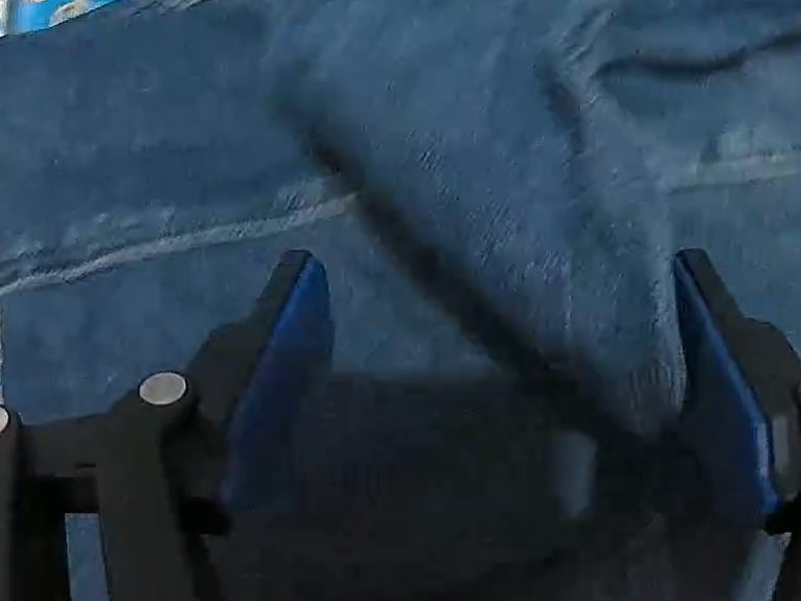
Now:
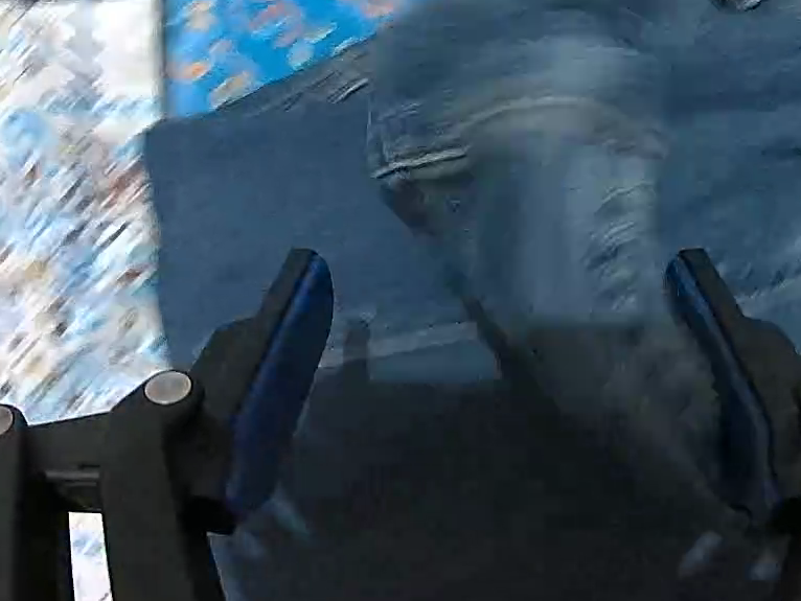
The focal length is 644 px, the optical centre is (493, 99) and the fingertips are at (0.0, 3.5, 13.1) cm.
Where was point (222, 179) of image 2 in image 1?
[55, 92]
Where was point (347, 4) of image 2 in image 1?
out of view
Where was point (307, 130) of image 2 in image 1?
[130, 48]
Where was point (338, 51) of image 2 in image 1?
out of view
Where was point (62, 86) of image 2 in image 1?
out of view
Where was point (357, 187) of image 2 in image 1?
[172, 98]
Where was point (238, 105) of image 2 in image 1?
[76, 24]
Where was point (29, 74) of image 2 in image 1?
out of view
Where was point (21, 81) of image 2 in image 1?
out of view
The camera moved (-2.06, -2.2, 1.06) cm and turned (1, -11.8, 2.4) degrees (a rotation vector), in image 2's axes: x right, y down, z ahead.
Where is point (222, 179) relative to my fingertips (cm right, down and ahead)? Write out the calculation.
Same point in image 1: (55, 92)
Lens distortion: too large to triangulate
Estimated depth ~ 21.1 cm
Right of the camera ~ -9.5 cm
Down from the camera ~ 2.8 cm
Offset = (right, down, depth) - fingertips = (-9.5, 2.8, 21.1) - (0.0, 3.5, 13.1) = (-9.5, -0.7, 8.0) cm
Between the fingers? no
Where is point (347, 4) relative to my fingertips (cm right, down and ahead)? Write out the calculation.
Same point in image 1: out of view, so can't triangulate
Estimated depth ~ 24.2 cm
Right of the camera ~ -5.6 cm
Down from the camera ~ -3.7 cm
Offset = (right, down, depth) - fingertips = (-5.6, -3.7, 24.2) - (0.0, 3.5, 13.1) = (-5.6, -7.2, 11.1) cm
Between the fingers? no
